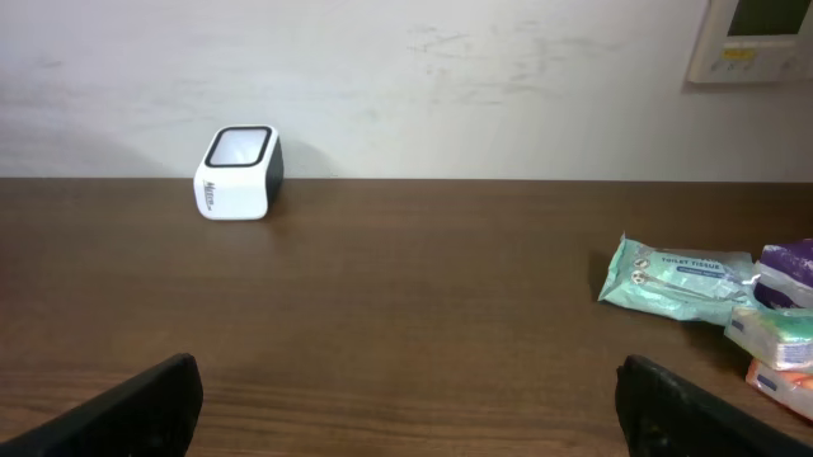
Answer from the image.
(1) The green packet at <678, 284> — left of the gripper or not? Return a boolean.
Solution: false
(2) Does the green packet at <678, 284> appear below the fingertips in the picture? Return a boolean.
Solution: false
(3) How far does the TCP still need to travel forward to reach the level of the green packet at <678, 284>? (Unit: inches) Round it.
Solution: around 9 in
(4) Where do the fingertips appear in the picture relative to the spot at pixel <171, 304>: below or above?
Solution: below
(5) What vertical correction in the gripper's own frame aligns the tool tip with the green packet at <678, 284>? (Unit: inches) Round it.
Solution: down: 4 in
